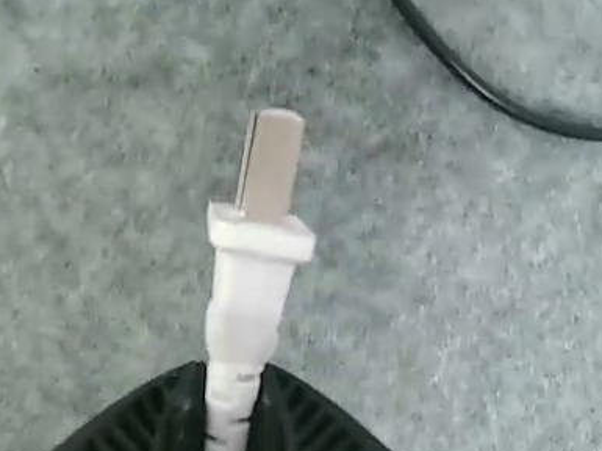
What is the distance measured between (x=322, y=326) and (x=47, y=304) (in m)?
0.07

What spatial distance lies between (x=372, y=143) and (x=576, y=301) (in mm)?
67

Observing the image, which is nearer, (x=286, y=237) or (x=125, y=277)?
(x=286, y=237)

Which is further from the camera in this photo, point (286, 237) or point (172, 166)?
point (172, 166)

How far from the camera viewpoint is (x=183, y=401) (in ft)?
0.37

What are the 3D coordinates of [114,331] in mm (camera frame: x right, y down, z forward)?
(-45, 26, 168)

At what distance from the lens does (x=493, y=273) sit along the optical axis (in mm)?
181

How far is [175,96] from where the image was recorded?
0.16 m

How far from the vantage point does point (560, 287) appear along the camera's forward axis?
184mm

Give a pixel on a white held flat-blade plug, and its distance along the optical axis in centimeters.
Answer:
(258, 249), 11.1 centimeters

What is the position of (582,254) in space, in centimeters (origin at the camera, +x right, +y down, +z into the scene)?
(7.1, 0.7, 18.4)

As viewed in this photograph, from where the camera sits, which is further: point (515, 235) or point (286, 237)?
point (515, 235)

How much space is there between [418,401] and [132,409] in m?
0.09

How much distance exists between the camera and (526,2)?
175 millimetres

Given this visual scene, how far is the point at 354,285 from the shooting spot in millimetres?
176

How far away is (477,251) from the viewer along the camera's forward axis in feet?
0.59

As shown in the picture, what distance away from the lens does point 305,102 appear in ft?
0.56

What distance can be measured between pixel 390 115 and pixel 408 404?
0.238 feet
